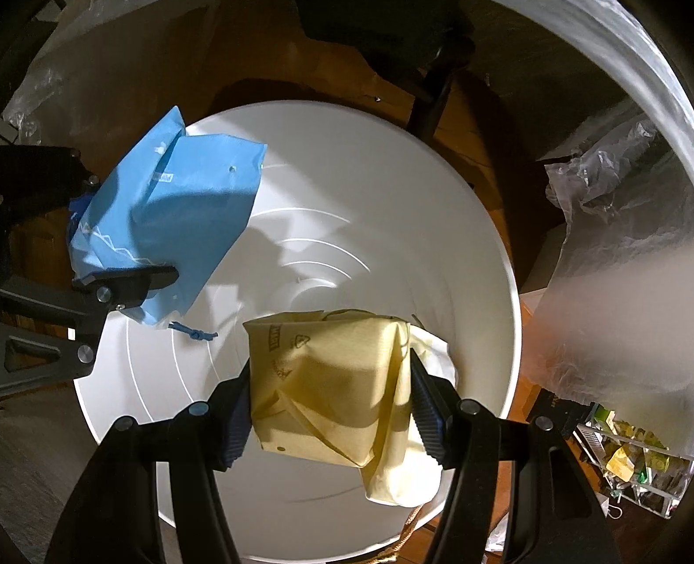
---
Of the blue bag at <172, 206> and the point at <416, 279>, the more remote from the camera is the point at <416, 279>.
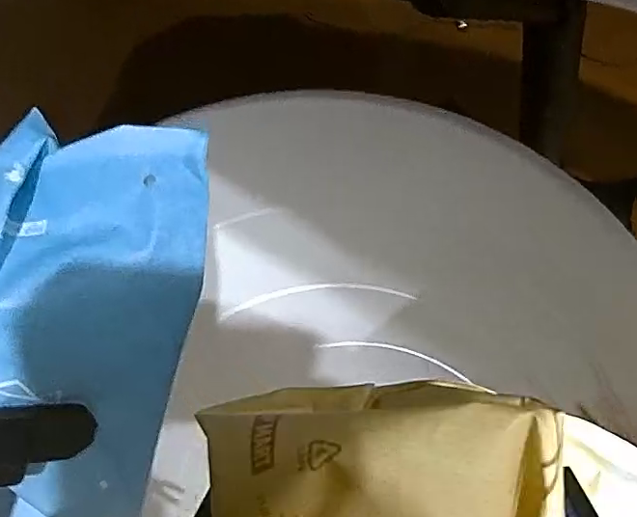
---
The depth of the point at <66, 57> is 131.0 cm.
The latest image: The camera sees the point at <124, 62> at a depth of 124.2 cm.
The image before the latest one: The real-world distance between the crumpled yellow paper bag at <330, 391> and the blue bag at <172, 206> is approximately 9.1 cm.
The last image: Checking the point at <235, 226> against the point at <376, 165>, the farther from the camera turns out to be the point at <235, 226>.
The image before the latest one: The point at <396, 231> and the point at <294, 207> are 9.0 cm apart.
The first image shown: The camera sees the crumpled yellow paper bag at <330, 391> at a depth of 8.2 cm.
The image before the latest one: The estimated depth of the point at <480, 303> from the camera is 13.6 cm.
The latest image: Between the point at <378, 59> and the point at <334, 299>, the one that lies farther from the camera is the point at <378, 59>.
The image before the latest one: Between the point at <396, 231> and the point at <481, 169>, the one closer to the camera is the point at <396, 231>.
